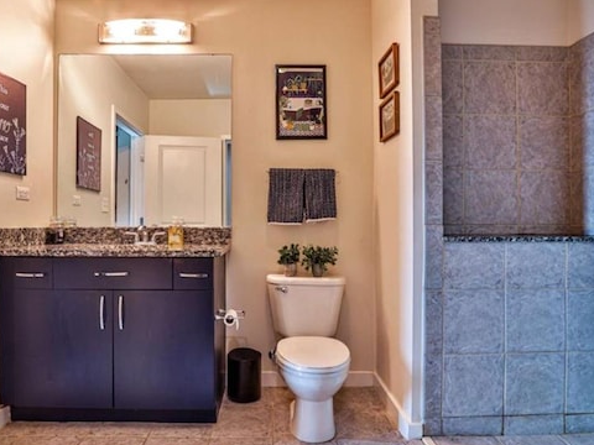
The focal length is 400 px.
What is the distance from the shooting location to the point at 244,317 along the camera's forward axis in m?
2.45

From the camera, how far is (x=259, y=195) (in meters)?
2.45

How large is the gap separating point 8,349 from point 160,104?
5.13 ft

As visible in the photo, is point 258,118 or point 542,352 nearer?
point 542,352

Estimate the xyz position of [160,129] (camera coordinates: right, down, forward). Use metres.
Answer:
(-0.85, -0.58, 2.41)

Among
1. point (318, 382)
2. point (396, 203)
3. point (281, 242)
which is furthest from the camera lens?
point (281, 242)

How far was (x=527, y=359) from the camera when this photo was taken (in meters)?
1.95

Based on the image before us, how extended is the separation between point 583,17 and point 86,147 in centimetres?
284

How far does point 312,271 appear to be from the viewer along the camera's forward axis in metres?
2.37

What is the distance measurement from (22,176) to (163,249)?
0.87 metres

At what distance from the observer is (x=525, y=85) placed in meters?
2.23

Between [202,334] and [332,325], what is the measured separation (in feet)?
2.49

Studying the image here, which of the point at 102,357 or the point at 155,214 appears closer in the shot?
the point at 102,357

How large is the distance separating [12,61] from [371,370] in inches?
104

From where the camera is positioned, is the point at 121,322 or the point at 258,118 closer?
the point at 121,322

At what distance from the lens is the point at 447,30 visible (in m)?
2.15

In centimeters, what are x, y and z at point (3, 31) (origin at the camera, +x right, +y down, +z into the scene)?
(-146, -95, 185)

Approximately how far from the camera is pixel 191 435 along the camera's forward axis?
186cm

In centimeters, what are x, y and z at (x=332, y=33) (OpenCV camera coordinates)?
(21, -116, 247)

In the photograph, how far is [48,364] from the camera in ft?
6.13

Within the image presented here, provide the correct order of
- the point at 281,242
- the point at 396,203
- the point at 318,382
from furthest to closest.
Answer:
the point at 281,242
the point at 396,203
the point at 318,382

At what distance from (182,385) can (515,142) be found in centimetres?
212

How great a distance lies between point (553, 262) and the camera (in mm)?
1958
